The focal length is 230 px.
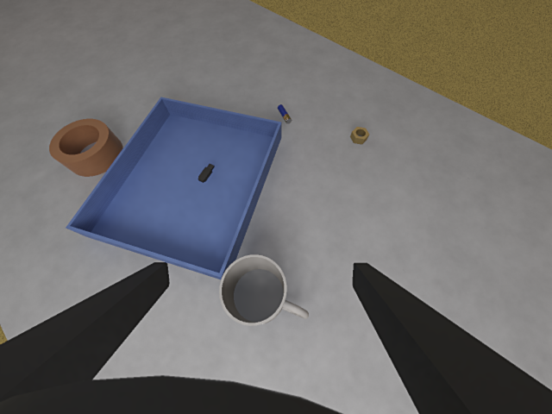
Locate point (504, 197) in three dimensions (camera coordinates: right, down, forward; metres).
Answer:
(0.433, -0.017, 0.444)

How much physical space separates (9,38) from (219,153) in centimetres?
81.4

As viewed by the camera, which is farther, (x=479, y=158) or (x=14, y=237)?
(x=479, y=158)

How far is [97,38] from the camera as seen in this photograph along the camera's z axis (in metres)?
0.698

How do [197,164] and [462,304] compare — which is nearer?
[462,304]

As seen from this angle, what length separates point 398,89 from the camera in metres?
0.579

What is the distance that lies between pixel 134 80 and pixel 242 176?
0.426 metres

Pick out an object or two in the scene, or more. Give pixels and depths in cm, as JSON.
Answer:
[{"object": "mug", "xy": [255, 291], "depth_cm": 37.5}, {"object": "nut", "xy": [361, 133], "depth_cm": 51.1}, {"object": "battery", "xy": [284, 114], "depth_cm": 53.1}, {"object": "tray", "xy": [172, 192], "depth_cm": 45.9}, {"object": "plug", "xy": [205, 173], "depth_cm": 46.5}]

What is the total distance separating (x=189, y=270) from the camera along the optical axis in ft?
1.300

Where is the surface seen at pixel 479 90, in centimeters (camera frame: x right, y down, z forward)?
(156.5, -89.6, 179.8)

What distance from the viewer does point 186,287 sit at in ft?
1.260

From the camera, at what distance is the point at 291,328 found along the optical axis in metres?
0.356

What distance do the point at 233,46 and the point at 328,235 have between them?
60.8 centimetres

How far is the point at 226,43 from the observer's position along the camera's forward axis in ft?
2.213

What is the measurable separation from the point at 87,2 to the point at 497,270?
1341 mm

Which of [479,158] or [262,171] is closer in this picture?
[262,171]

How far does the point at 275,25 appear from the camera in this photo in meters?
0.710

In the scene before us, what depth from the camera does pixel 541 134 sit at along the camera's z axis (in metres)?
1.597
